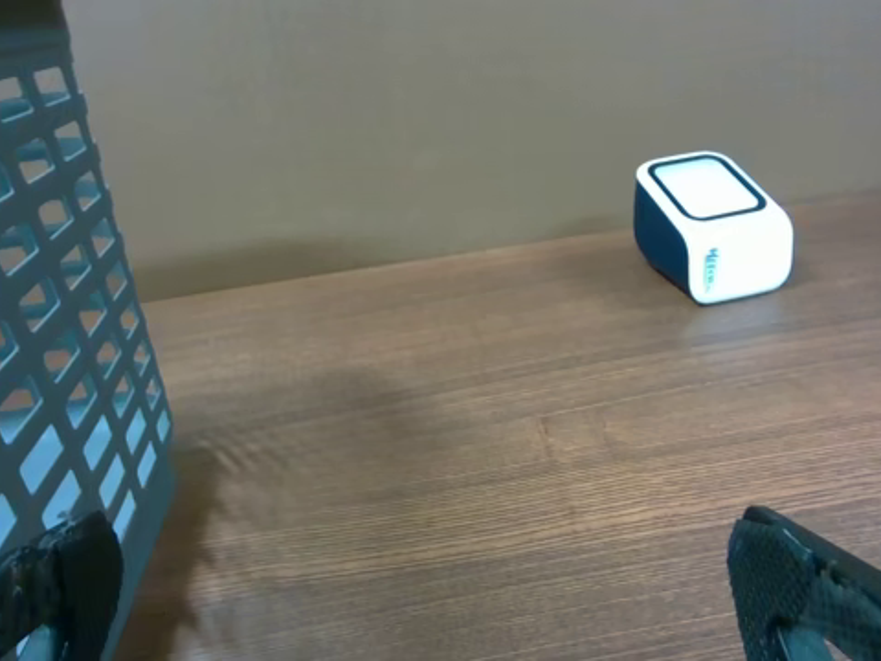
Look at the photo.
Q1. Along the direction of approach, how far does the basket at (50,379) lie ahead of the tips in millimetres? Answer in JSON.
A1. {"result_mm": 125}

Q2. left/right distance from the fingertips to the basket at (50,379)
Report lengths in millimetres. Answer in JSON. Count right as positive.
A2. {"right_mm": -146}

